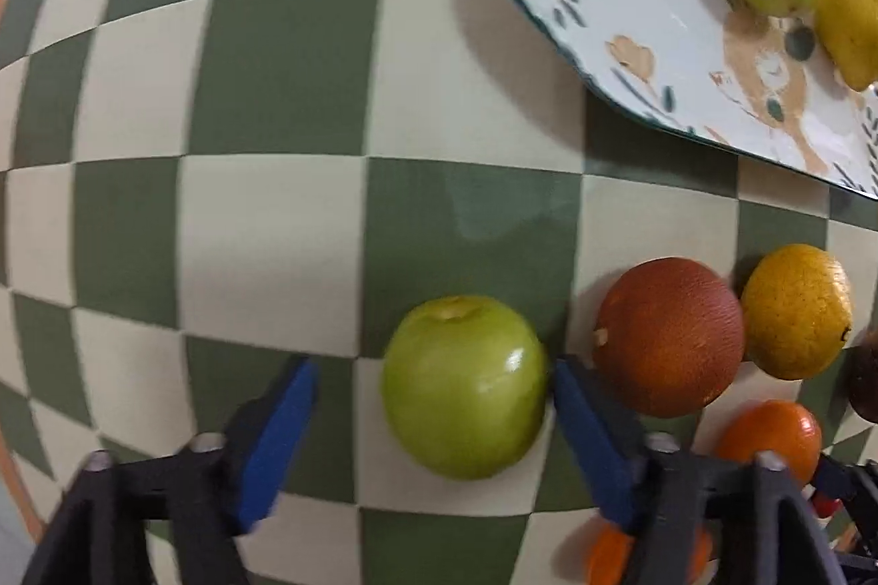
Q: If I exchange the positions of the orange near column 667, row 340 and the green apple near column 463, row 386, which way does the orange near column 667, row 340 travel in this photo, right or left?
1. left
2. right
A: 1. left
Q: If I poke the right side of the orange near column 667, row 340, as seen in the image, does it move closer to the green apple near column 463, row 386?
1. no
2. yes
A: 2. yes
